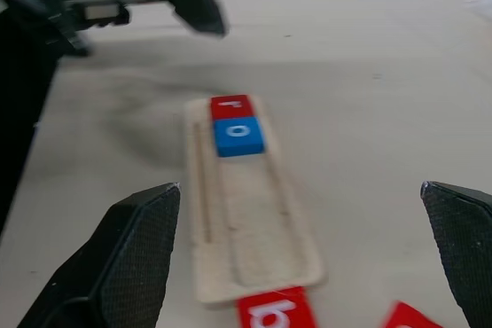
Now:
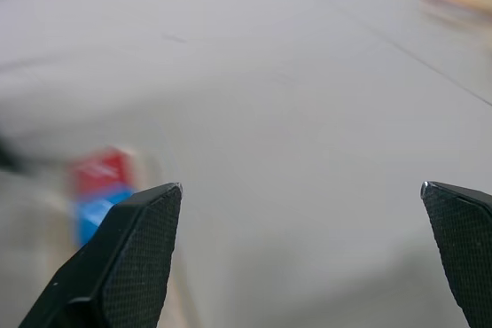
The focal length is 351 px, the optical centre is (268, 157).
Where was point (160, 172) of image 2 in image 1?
[269, 115]
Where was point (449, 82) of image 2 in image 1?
out of view
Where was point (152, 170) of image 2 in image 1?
[263, 113]
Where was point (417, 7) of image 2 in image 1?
out of view
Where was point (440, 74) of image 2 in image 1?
out of view
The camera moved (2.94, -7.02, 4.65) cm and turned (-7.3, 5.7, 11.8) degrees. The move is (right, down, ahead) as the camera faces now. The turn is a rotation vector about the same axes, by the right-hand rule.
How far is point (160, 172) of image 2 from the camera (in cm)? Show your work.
Match in image 1: (269, 115)
Lens distortion: small
Corrected for the turn = (269, 115) rotated by (7.3, -5.7, -11.8) degrees = (220, 73)
Shift in y = 73 − 172 = -99 px
Pixels from centre = 73 − 157 = -84 px
Depth = (focal length × move down − pixels from centre × move ahead) / shift = (351 × (-7.02) − (-84) × 4.65) / (-99) = (-2464.02 − (-390.6)) / (-99) = -2073.42 / (-99) = 20.9 cm
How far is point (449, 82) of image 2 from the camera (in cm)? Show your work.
Match in image 1: out of view, so can't triangulate
Depth by eye ≈ 24.4 cm
